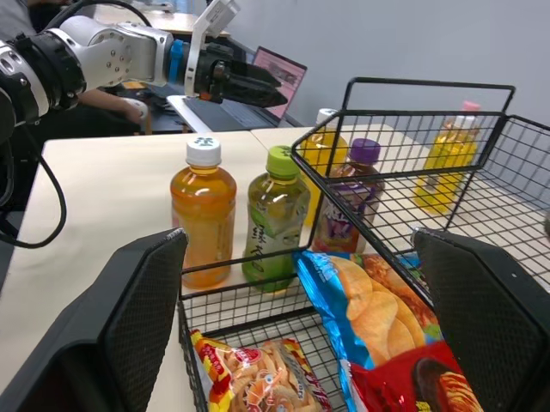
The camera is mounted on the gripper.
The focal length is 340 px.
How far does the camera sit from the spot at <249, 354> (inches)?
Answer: 9.0 in, roughly.
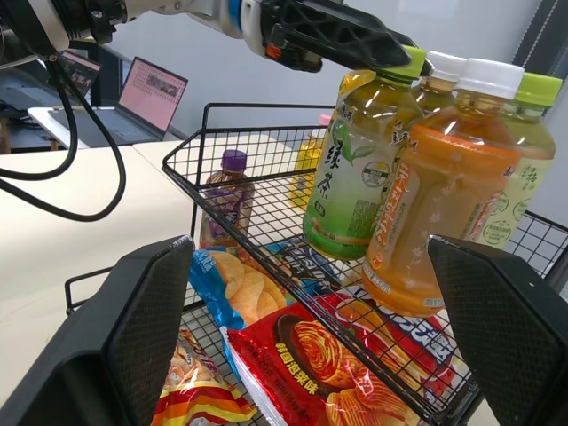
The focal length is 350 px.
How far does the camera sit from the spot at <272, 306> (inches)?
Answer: 12.3 in, roughly.
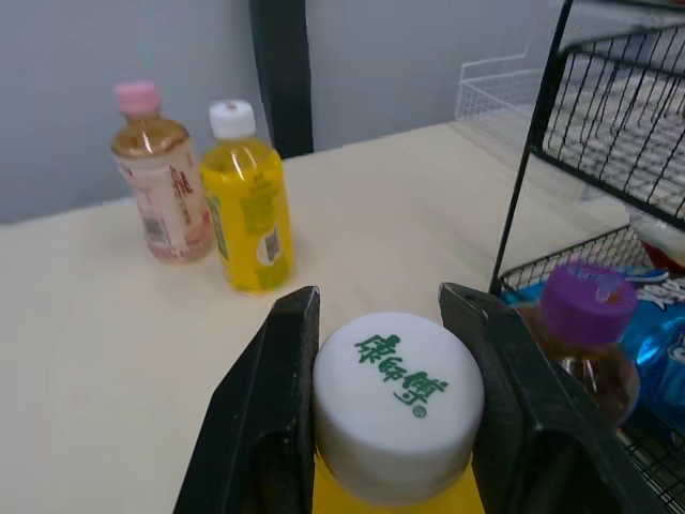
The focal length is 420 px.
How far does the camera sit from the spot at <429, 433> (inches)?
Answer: 2.6 in, roughly.
